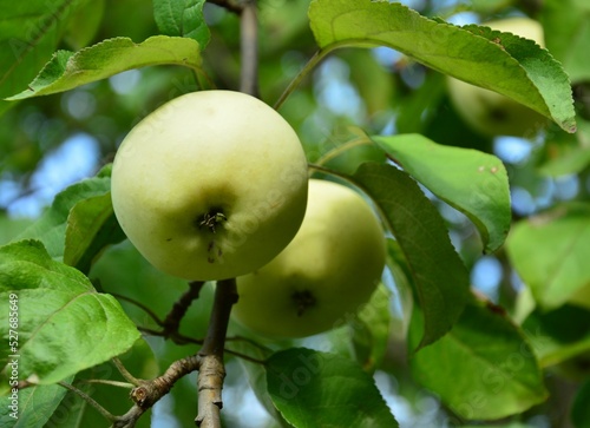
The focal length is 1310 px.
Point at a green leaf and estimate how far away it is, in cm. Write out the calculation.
Position in the image: (109, 61)
Endpoints: (10, 97), (196, 43)
Size in pixels = sqrt((196 - 10)**2 + (97 - 43)**2) = 194 px
True size ~ 6.9 cm
Distance = focal length * true size / size in pixels = 1310 * 6.9 / 194 = 46.6 cm
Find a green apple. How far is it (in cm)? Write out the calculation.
Position in the image: (209, 185)
Endpoints: (117, 218), (301, 152)
Size in pixels = sqrt((301 - 117)**2 + (218 - 152)**2) = 195 px
True size ~ 7.0 cm
Distance = focal length * true size / size in pixels = 1310 * 7.0 / 195 = 47.0 cm
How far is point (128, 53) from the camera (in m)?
0.475
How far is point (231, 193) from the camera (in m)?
0.464
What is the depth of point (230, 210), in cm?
46.9
